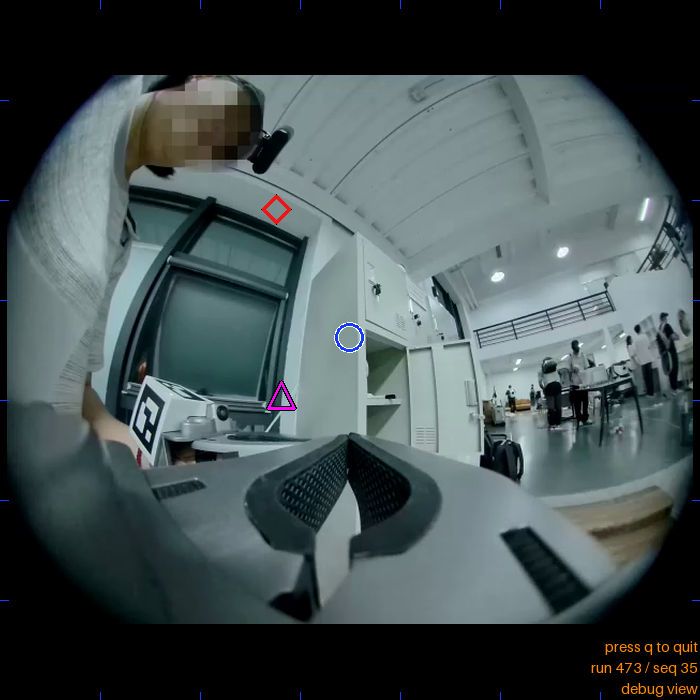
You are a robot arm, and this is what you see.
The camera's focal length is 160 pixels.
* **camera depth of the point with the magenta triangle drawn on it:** 88.3 centimetres
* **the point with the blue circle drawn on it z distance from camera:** 50.3 centimetres
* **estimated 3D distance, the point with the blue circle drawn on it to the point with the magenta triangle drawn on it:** 62.3 centimetres
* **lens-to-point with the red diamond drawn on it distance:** 105.7 centimetres
